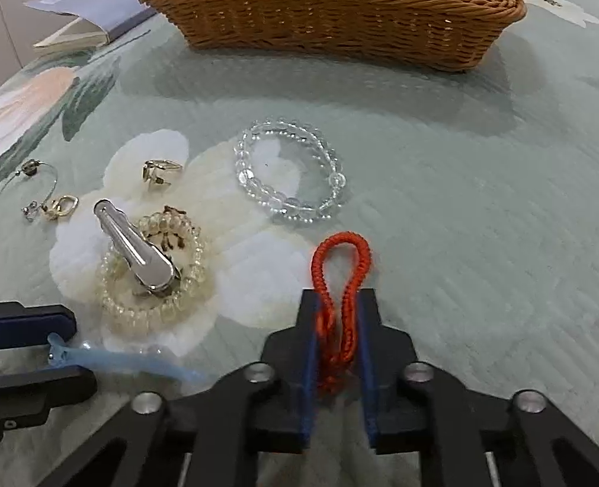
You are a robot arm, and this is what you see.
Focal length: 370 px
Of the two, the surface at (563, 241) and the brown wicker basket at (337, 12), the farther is the brown wicker basket at (337, 12).
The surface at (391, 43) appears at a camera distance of 21.5 cm.
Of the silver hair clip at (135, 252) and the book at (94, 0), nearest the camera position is the silver hair clip.
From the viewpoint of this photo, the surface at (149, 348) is 12.6 cm away.
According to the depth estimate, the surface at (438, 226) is 14.8 cm from the camera.
